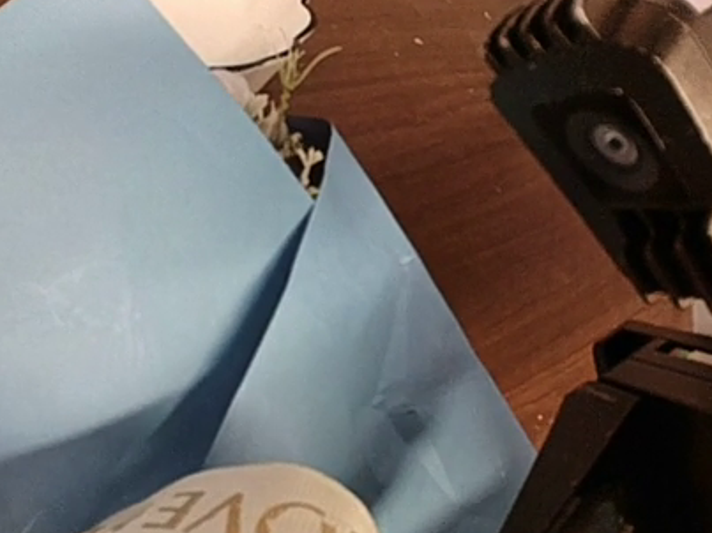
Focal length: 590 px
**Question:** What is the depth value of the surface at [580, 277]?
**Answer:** about 36.3 cm

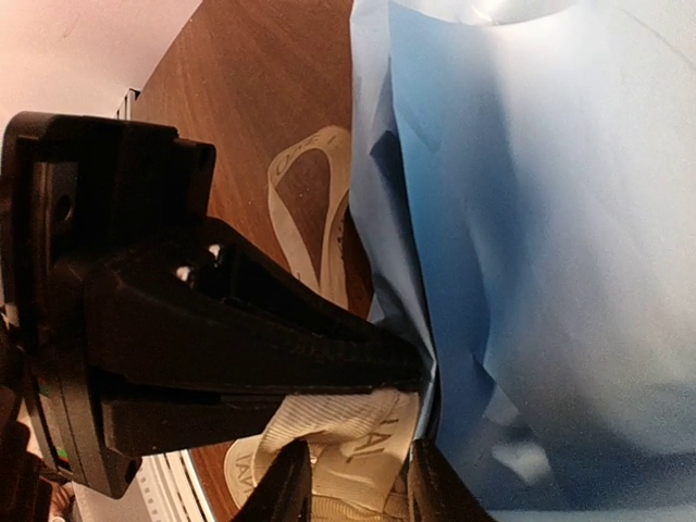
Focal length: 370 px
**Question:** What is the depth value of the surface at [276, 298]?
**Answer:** about 10.5 cm

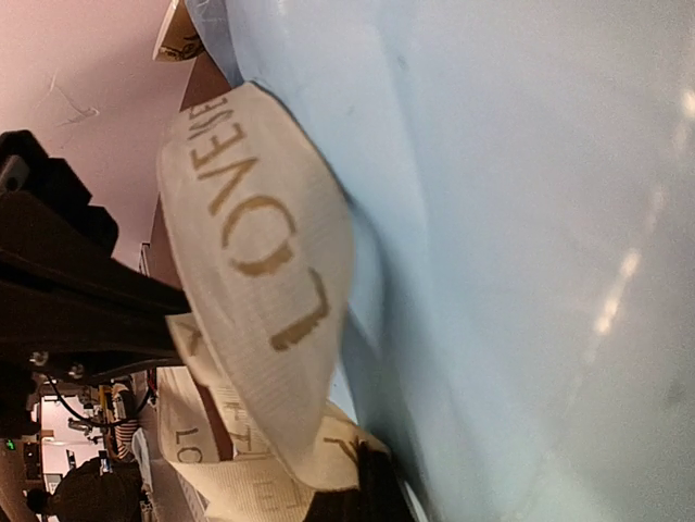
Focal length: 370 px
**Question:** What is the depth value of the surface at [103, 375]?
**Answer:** about 10.6 cm

